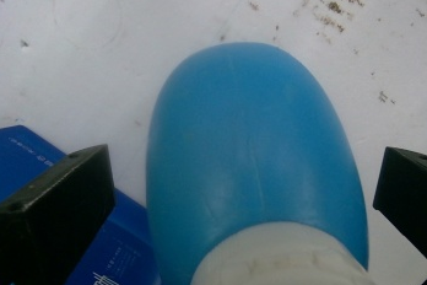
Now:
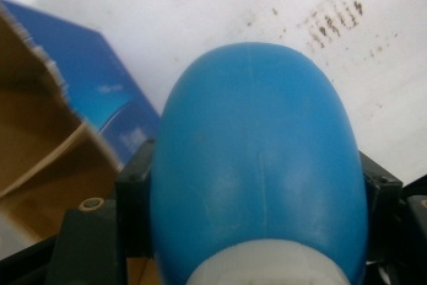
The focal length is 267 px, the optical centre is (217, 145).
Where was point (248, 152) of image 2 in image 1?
moved
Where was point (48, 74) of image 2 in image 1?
out of view
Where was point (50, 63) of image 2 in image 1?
out of view
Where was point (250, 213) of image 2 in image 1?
moved
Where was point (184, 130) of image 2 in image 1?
moved
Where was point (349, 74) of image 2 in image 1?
[393, 55]
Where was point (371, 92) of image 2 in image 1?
out of view
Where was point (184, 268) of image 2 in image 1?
on the gripper
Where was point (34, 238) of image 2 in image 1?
out of view
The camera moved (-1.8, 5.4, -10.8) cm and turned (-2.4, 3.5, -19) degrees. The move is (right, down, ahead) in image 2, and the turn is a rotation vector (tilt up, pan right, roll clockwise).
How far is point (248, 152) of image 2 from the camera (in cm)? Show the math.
Same point in image 1: it moved, so can't triangulate
Depth by eye ≈ 6.8 cm
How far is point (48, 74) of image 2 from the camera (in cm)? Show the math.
Same point in image 1: out of view, so can't triangulate
Depth by eye ≈ 31.7 cm
